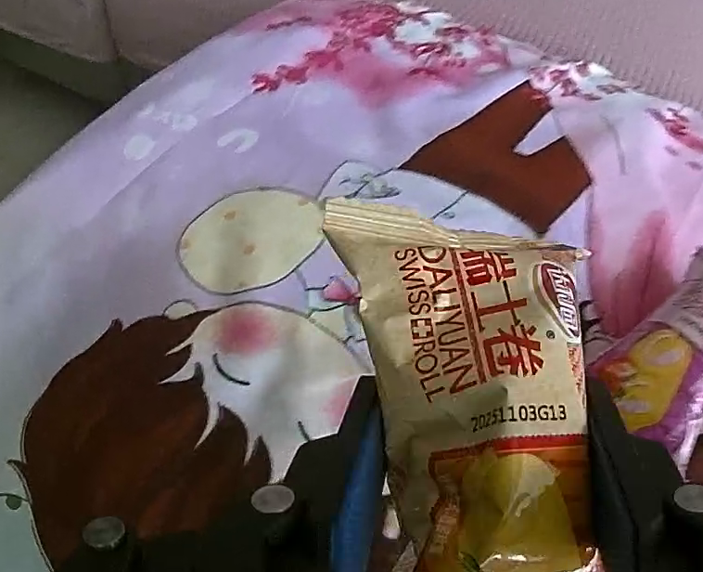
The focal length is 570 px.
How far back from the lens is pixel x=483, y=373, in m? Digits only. 0.100
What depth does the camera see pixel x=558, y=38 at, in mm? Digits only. 391
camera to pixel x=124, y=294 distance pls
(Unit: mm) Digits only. 237
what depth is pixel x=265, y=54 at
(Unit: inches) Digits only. 13.6
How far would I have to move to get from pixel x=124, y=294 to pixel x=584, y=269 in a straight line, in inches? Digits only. 8.0
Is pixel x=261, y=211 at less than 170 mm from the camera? no
